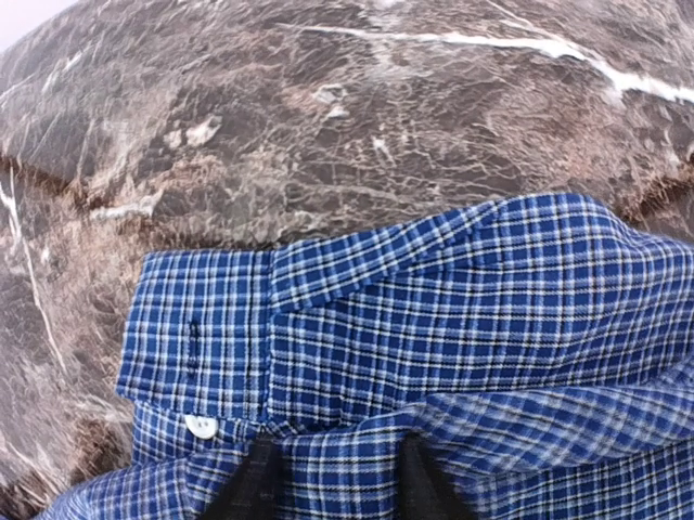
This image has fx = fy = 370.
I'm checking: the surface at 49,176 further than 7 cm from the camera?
Yes
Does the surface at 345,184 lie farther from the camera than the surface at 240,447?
Yes
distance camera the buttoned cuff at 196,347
About 11.0 cm
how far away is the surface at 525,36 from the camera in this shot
About 11.6 cm
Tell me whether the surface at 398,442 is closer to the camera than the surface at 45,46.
Yes
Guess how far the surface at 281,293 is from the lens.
About 11.0 cm
